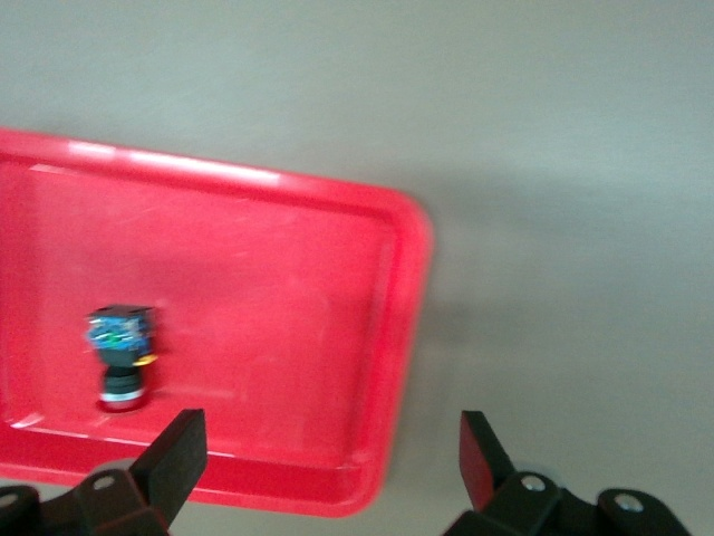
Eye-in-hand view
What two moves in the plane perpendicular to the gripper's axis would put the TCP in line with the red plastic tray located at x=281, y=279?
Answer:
left by 4.9cm and up by 4.3cm
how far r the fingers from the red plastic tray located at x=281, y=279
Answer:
17.7cm
